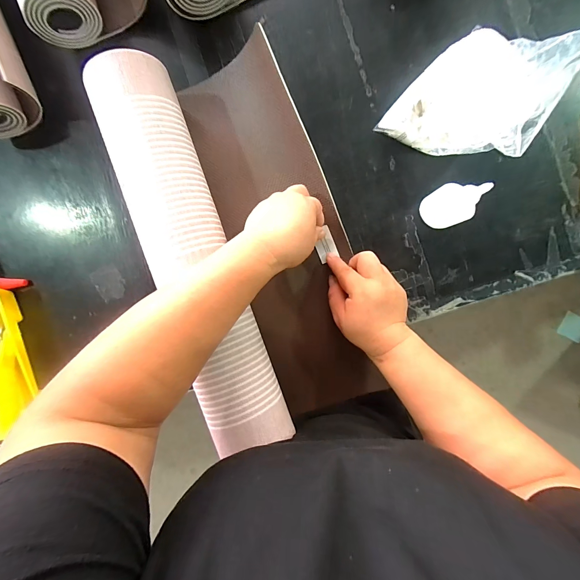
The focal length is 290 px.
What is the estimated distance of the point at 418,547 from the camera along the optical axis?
0.174 meters

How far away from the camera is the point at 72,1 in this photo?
35.6cm

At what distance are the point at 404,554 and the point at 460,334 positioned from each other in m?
1.276

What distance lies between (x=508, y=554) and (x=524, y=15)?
0.584 m

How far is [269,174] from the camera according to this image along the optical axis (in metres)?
0.387

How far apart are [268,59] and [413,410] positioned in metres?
0.441

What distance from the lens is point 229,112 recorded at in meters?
0.393

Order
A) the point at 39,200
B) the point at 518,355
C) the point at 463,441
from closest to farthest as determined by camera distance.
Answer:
1. the point at 463,441
2. the point at 39,200
3. the point at 518,355

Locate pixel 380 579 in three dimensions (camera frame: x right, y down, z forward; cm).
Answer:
(5.1, 16.4, 16.4)

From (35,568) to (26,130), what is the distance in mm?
540

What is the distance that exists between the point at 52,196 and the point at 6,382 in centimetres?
27.3

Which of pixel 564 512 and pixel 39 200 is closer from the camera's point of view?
pixel 564 512

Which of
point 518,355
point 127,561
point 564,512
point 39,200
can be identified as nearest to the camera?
point 127,561

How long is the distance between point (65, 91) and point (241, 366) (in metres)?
0.477

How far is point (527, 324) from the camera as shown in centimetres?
123.8

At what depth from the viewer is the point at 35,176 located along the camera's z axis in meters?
0.430

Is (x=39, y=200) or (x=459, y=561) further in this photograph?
(x=39, y=200)

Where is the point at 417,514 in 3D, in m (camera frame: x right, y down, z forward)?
(0.084, 0.147, 0.189)

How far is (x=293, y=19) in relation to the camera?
0.391 m

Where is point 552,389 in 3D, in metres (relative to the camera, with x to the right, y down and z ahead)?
(1.298, 0.492, 1.426)

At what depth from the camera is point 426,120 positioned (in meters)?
0.363

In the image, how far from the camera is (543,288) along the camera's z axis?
3.894ft
